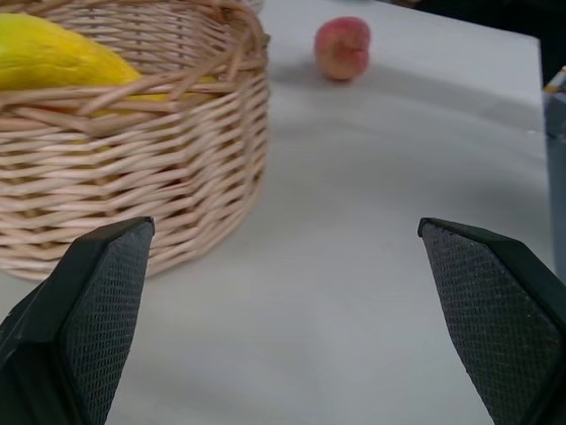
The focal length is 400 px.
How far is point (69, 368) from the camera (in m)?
0.060
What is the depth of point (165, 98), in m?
0.160
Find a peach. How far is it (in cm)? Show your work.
Location: (341, 48)
Endpoints: (342, 17), (342, 81)
Size in the image = 81 - 17 = 64 px
Physical size ≈ 6.0 cm
Depth = focal length * physical size / size in the image = 400 * 6.0 / 64 = 37.5 cm
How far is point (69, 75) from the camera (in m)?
0.168
